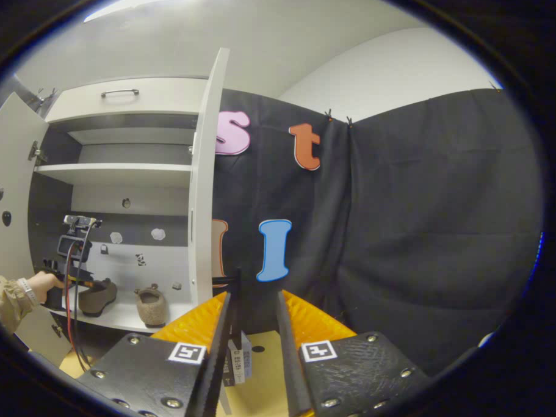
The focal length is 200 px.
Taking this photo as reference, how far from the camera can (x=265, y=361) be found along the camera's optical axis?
51.7cm

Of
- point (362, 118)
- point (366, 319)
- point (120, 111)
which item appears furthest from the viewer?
point (362, 118)

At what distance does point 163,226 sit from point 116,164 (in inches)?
12.97

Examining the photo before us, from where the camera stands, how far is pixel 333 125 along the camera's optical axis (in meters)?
0.999

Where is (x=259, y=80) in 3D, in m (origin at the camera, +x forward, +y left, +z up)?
(1.807, 0.159, 1.673)

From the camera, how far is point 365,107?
1087 mm

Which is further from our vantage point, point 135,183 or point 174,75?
point 135,183

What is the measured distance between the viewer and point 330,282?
0.868 m

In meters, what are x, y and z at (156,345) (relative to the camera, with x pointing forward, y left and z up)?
(0.054, 0.051, -0.069)

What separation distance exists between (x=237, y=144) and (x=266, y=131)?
0.161m

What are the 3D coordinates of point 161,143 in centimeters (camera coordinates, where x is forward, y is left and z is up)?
(57.8, 40.9, 26.9)

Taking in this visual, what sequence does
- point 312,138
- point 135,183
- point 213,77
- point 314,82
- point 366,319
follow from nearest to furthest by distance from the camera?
point 213,77 → point 135,183 → point 366,319 → point 312,138 → point 314,82

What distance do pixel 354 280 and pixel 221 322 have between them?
2.828 ft

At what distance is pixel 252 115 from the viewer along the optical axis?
784 mm

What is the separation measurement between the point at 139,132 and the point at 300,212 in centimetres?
68.9

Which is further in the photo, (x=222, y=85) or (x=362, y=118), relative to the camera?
(x=362, y=118)

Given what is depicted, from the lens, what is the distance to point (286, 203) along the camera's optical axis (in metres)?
0.792

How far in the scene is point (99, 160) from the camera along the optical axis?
0.474m

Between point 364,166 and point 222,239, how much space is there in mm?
776

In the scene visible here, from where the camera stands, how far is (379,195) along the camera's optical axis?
82.1 cm

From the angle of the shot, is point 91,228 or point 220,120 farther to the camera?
point 220,120

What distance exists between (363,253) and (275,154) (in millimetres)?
621

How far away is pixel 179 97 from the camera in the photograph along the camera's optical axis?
1.228 feet
